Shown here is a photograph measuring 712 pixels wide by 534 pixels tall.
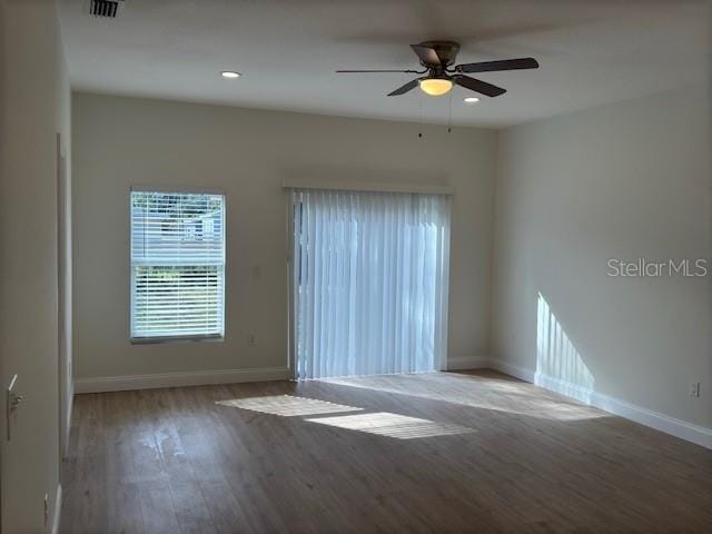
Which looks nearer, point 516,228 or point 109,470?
point 109,470

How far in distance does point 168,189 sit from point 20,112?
158 inches

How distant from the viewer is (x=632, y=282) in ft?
17.5

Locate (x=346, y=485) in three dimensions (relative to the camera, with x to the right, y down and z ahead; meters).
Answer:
(-0.06, 1.34, 3.85)

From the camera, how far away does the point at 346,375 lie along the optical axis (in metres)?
6.59

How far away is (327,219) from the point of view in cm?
642

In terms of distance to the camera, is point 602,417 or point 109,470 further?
point 602,417

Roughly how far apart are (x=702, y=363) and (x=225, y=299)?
417 centimetres

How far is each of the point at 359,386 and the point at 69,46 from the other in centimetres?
390

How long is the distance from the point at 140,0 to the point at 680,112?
3988 millimetres

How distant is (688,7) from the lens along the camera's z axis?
3199 millimetres

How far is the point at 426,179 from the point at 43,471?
5120 mm

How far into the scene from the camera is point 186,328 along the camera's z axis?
19.9 ft

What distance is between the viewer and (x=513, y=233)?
22.7ft

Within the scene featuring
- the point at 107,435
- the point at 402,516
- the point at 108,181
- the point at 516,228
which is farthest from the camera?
the point at 516,228

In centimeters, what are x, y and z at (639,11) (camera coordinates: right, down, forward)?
(148, -133, 326)

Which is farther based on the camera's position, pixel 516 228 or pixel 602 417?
pixel 516 228

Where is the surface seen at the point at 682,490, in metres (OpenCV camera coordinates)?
(2.02, 1.38, 3.87)

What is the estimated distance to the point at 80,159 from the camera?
5605 millimetres

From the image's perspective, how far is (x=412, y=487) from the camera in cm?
383

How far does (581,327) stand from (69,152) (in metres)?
4.75

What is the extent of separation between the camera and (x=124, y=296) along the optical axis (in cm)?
580

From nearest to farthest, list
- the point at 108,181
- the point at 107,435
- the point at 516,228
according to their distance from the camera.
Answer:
the point at 107,435 → the point at 108,181 → the point at 516,228
